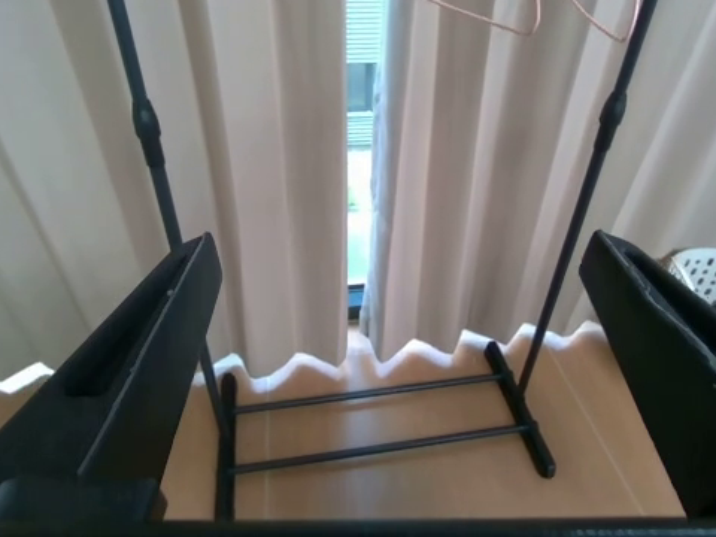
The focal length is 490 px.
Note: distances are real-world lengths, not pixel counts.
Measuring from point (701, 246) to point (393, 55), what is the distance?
103.1cm

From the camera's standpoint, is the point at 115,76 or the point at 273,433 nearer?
the point at 115,76

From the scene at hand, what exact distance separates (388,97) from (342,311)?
55.2cm

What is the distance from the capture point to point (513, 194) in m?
1.128

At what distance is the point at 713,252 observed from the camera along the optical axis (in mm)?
1311

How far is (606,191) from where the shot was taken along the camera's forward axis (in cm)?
113.8

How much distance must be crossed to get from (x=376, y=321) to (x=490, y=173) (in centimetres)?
47.3

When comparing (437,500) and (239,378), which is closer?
(437,500)

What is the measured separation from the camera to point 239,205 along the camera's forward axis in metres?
1.003

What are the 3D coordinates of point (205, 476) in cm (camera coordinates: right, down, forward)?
(-35.6, 48.5, 114.2)

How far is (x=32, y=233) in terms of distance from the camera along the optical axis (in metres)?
1.037

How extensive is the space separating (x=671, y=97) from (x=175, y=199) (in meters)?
1.038

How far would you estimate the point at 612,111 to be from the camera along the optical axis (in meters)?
0.782

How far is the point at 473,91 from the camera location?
3.026 feet

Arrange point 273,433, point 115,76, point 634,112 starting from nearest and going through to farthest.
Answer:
point 115,76
point 634,112
point 273,433

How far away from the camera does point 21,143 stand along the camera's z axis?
90.0 cm

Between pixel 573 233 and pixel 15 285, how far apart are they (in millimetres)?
1216

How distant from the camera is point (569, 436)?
1.222m

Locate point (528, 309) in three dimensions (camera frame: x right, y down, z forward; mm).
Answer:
(492, 118, 1400)

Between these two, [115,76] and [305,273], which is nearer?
[115,76]

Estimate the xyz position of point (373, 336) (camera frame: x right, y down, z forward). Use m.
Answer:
(0.042, 0.185, 1.336)

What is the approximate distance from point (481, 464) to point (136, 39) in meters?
1.132

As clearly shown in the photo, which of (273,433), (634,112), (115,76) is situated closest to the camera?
(115,76)
